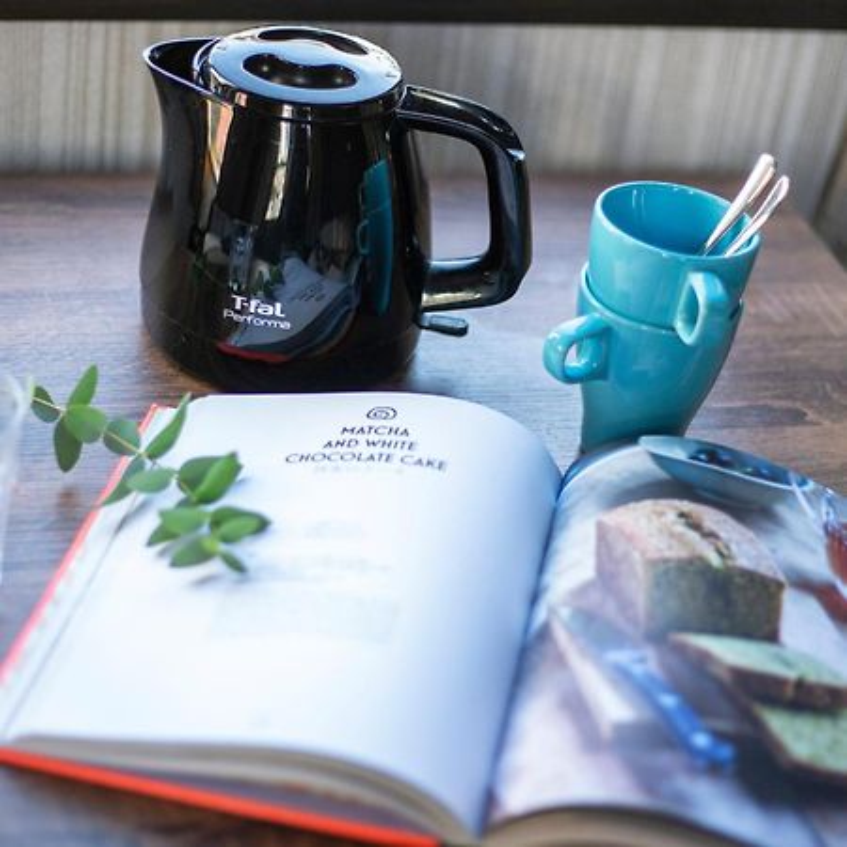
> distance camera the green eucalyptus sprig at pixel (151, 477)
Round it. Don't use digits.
Ninety-nine centimetres
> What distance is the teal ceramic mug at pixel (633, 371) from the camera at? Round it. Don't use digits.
One hundred seven centimetres
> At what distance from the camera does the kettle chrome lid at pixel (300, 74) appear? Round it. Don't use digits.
One hundred four centimetres
